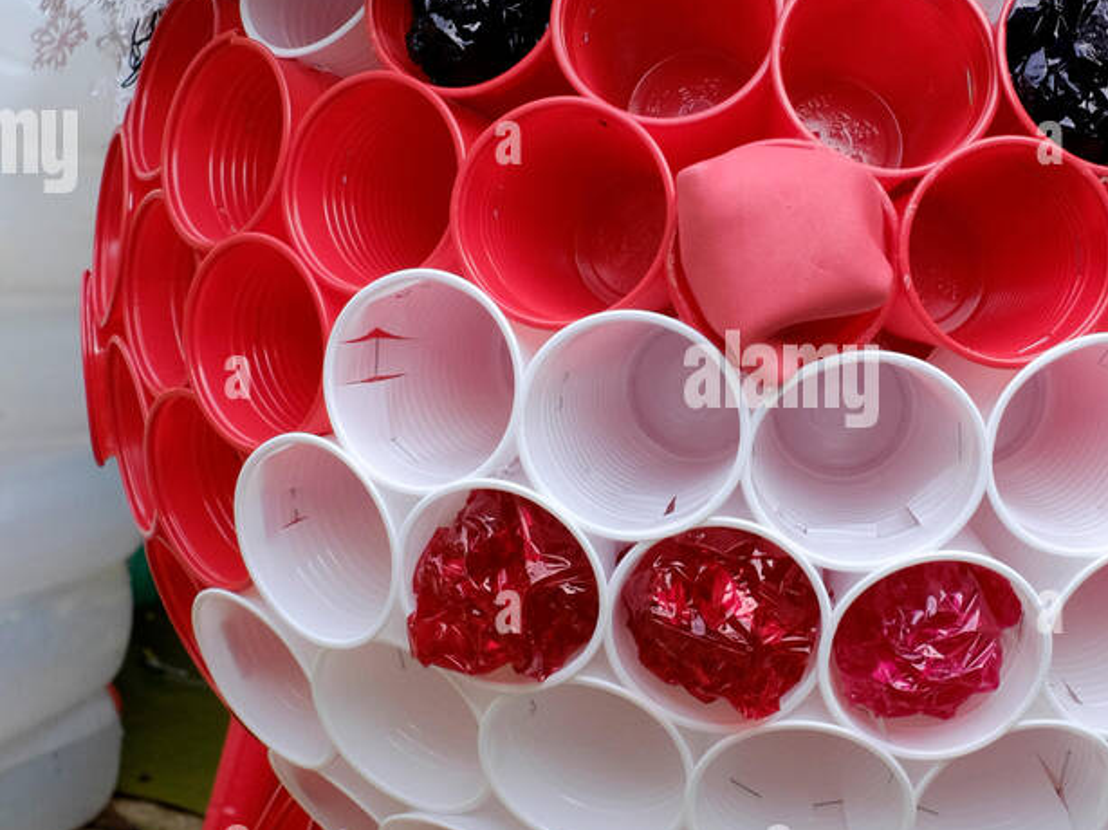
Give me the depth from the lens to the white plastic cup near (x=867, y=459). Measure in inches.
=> about 40.3 inches
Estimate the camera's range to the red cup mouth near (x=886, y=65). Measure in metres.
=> about 1.030 metres
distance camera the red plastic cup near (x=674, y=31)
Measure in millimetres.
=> about 1041 millimetres
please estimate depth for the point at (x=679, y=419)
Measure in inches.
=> about 40.5 inches
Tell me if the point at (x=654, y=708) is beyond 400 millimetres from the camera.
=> yes
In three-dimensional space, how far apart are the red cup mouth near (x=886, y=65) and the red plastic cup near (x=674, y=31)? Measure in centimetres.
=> about 6.5 centimetres
